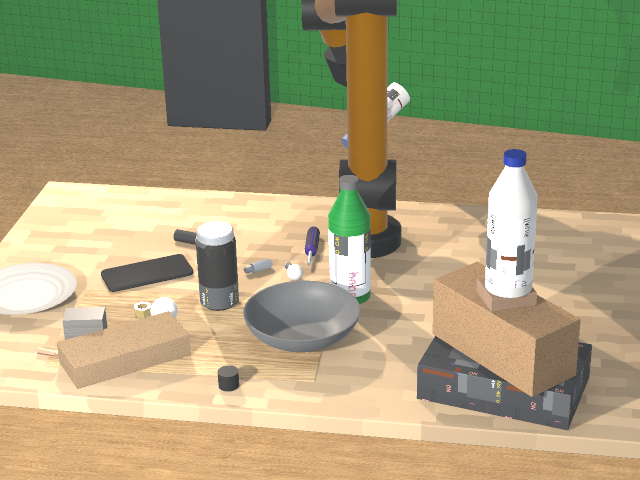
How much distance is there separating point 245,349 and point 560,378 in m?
0.491

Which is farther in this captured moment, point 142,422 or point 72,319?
point 142,422

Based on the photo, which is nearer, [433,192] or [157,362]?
[157,362]

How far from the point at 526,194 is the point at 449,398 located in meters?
0.328

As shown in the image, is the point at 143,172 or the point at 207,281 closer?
the point at 207,281

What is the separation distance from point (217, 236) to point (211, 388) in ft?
0.845

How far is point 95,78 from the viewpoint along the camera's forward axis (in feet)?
17.669

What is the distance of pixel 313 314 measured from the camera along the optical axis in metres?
2.135

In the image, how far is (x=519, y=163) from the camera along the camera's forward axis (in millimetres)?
1770

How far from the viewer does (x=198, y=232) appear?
6.943 feet

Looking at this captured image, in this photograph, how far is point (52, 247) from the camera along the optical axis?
93.30 inches

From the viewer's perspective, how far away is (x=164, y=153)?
478.0 cm

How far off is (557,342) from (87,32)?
3.812 m

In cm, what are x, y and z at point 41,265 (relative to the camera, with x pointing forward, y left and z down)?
(227.9, 47.1, 4.3)

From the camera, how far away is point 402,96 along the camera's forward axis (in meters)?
2.640

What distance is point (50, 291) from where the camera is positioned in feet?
7.303

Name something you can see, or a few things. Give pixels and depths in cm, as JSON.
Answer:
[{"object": "box", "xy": [508, 335], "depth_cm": 183.5}, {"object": "plug", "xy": [258, 266], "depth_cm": 226.7}]

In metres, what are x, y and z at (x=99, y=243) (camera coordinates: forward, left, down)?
(2.379, 0.389, 0.006)
